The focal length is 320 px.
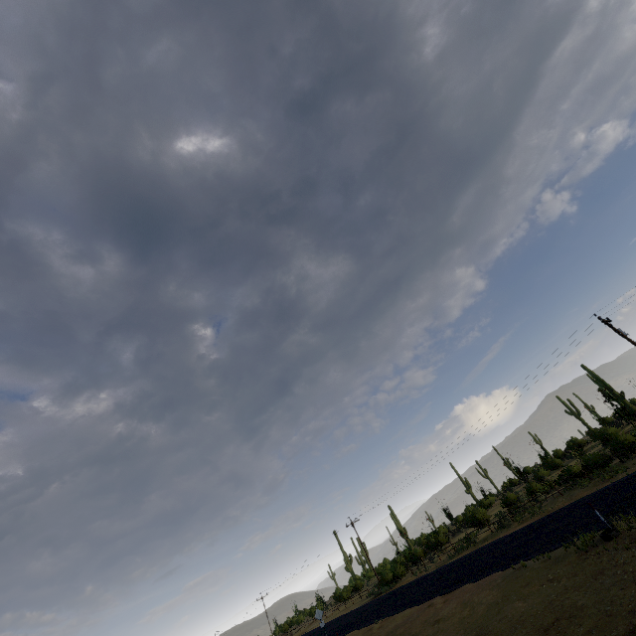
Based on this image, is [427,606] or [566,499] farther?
[566,499]

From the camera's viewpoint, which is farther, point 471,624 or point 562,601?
point 471,624

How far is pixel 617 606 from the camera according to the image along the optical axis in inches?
332

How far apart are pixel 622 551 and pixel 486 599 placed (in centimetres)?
662

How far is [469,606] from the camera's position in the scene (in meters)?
15.1

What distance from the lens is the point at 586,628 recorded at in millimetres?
8438

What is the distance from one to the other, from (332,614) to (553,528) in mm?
47106

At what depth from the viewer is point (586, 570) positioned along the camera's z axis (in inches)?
444

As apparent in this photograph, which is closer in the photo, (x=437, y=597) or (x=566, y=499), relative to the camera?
(x=437, y=597)

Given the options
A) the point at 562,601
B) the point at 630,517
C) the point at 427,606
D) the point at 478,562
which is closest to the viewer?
the point at 562,601

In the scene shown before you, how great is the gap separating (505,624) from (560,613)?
2519mm

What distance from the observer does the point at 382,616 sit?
2444 cm

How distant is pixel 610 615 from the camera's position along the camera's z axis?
8.30 meters

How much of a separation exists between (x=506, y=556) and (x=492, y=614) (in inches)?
285

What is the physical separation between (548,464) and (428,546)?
2020 cm

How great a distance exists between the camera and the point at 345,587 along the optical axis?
62.3 m

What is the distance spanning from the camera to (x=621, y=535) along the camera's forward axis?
39.5 ft

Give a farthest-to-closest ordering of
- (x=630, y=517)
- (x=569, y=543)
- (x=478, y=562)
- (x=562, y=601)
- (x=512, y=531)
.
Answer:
(x=512, y=531)
(x=478, y=562)
(x=569, y=543)
(x=630, y=517)
(x=562, y=601)

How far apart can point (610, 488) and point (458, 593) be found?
10.8m

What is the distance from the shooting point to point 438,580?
2394cm

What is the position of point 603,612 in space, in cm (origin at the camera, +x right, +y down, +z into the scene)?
(771, 795, 858)

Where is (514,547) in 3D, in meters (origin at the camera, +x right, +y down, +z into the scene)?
(12.09, 14.11, 19.59)

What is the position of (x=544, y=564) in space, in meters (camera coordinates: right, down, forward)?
(9.95, 10.87, 13.99)
